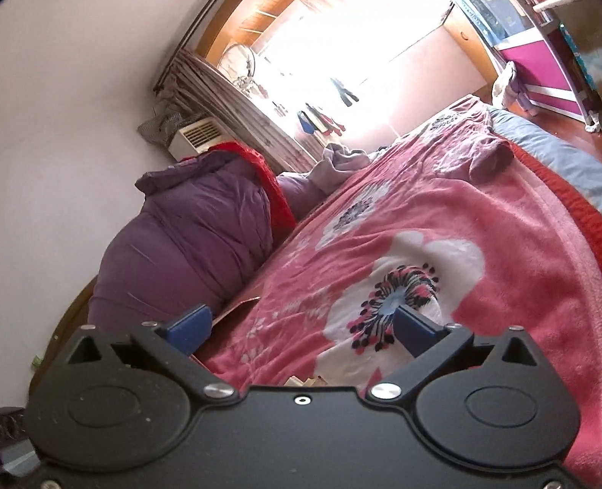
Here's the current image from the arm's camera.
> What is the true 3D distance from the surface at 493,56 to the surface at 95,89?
328cm
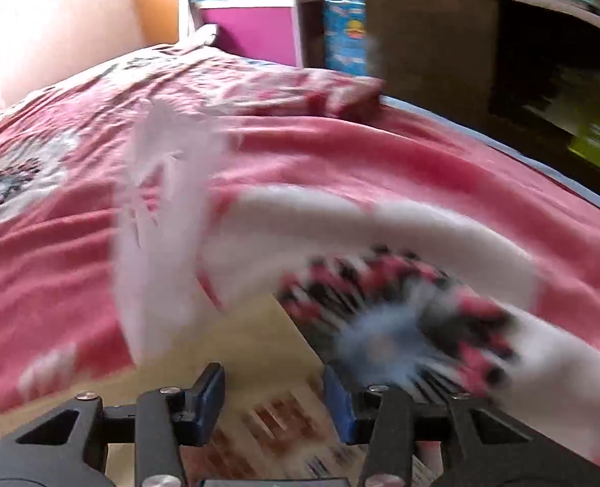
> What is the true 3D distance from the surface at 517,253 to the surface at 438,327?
7cm
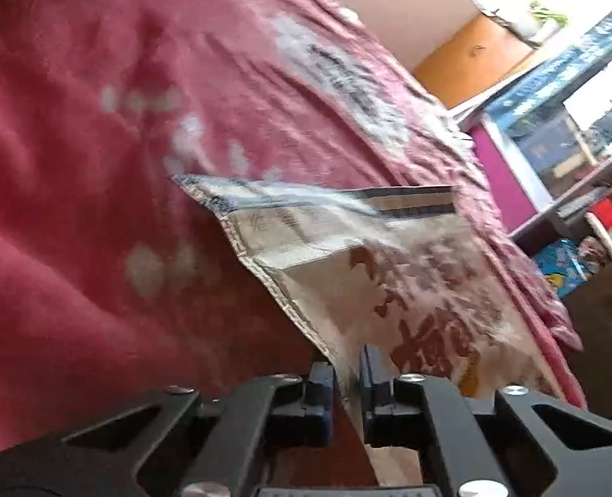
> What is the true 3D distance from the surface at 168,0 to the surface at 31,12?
13cm
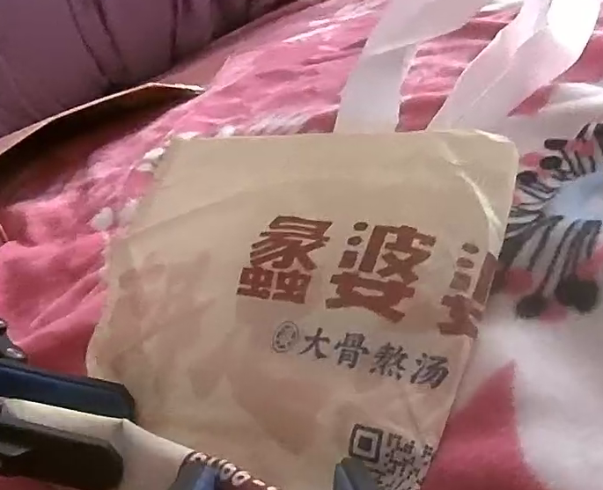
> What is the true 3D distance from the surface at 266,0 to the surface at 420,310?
74cm
